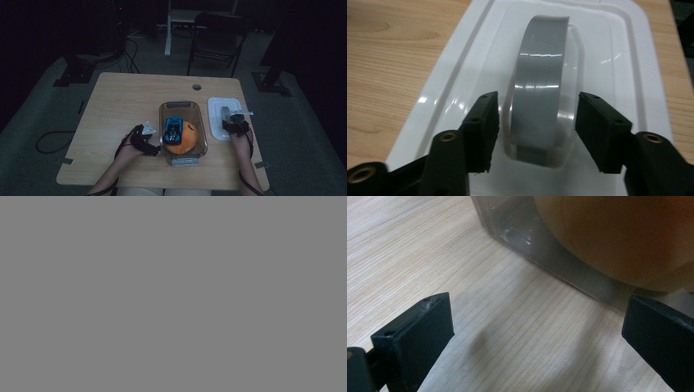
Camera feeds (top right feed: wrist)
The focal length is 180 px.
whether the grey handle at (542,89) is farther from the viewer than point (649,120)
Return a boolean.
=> false
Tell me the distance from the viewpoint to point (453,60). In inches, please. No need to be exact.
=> around 6 in
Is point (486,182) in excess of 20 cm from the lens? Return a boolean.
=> false
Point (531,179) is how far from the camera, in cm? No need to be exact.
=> around 11 cm
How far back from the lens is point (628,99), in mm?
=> around 139 mm
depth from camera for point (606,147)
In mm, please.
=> around 70 mm
